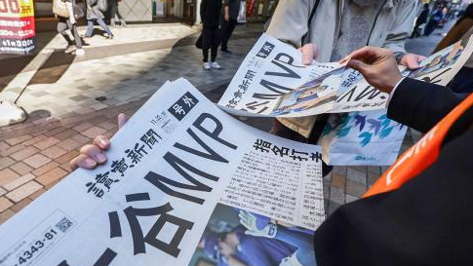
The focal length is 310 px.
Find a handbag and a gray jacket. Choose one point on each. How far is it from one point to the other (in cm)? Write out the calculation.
Handbag: at (362, 138), depth ≈ 80.1 cm
Gray jacket: at (334, 7), depth ≈ 87.3 cm
Offset in the image plane ≈ 37.1 cm
Depth offset = 87.3 − 80.1 = 7.2 cm
Total distance = √(offset in the image plane² + depth offset²) = √(37.1² + 7.2²) = 37.8 cm
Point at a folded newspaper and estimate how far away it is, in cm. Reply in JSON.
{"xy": [320, 81], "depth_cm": 67.4}
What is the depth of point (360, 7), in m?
0.891
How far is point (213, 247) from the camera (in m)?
0.449
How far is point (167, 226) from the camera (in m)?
0.467
